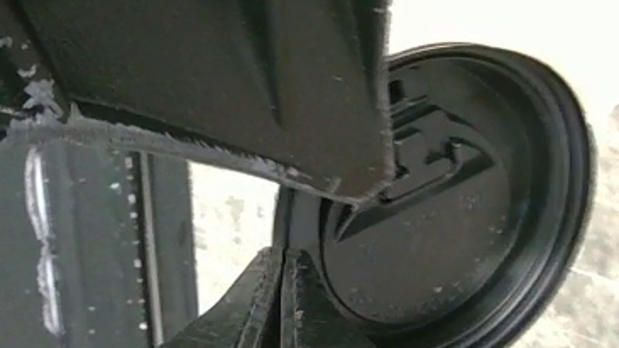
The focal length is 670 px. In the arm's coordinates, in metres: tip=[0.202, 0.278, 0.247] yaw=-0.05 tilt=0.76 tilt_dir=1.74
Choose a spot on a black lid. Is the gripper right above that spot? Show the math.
Black lid: at (465, 203)
Spot straight below the gripper: (386, 160)
Error right in the image ≈ 0.041 m
Error up in the image ≈ 0.010 m (measured parallel to the ground, though from here the point appears below the landing spot)
Image right, in the arm's axes = (cos(yaw), sin(yaw)) = (cos(-0.05), sin(-0.05)) = (0.999, -0.050)
Image up, in the arm's axes = (-sin(yaw), cos(yaw)) = (0.050, 0.999)
Move = error right × image right + error up × image up = 0.041 × (0.999, -0.050) + 0.010 × (0.050, 0.999) = (0.041, 0.008) m
Goal = tip + move = (0.202, 0.278) + (0.041, 0.008) = (0.243, 0.286) m
Length of the move = √(0.041² + 0.008²) = 0.042 m
Lined up (within 0.02 m)? 0.042 ≥ 0.02, so no
